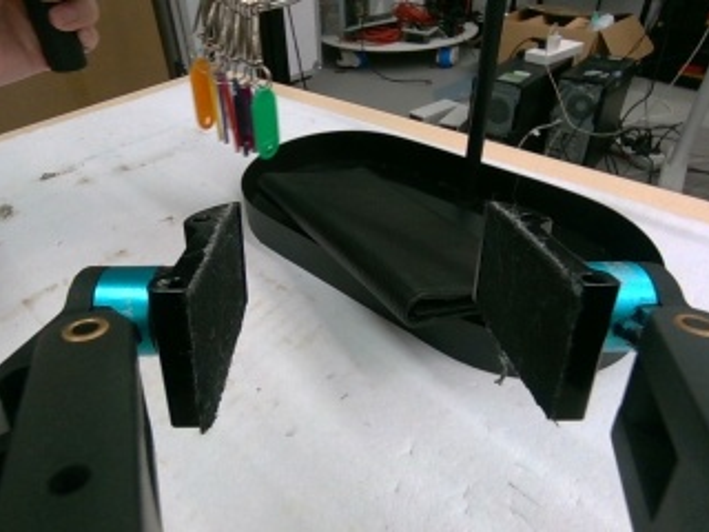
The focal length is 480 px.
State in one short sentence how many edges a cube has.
A cube has twelve edges.

Relative to the camera, is pixel column 342, row 34 nearer than pixel column 515, row 422? Answer yes or no.
No

Distance of pixel column 557, row 431 from the lens? No need to be exact. Tell me briefly.
Pixel column 557, row 431 sits 23 cm from the camera.

Is pixel column 406, row 49 or pixel column 348, row 256 the nearer one? Answer in a sentence.
Of pixel column 406, row 49 and pixel column 348, row 256, the one in front from the camera's view is pixel column 348, row 256.

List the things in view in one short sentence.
In view are a two-jawed gripper, keys with colourful tags, a black tray with a folded dark item in it, a white tabletop, part of a hand, and computers, cables and a cardboard box in the background.

When you look at this picture and think about how far things are from the camera, which would you say is nearer, pixel column 692, row 346 or the folded black cloth at column 386, row 242? Answer in a sentence.
Between pixel column 692, row 346 and the folded black cloth at column 386, row 242, the one more in the foreground is pixel column 692, row 346.

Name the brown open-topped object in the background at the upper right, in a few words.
A cardboard box.

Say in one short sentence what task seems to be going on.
A gripper seems to be working around a black tray stand, perhaps to handle the items on it.

